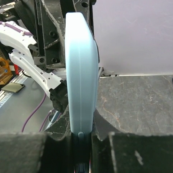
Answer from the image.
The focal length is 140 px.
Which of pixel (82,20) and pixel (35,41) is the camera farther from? pixel (35,41)
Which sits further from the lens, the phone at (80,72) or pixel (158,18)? pixel (158,18)
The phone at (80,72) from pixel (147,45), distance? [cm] 61.3
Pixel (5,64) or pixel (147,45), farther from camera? pixel (5,64)
